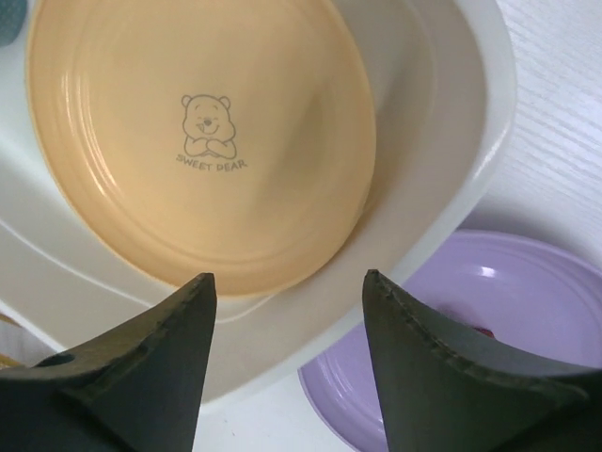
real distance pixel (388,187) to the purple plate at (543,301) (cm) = 11.6
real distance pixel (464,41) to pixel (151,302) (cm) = 25.7
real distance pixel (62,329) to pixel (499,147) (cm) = 25.9
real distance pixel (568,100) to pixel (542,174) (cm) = 3.6
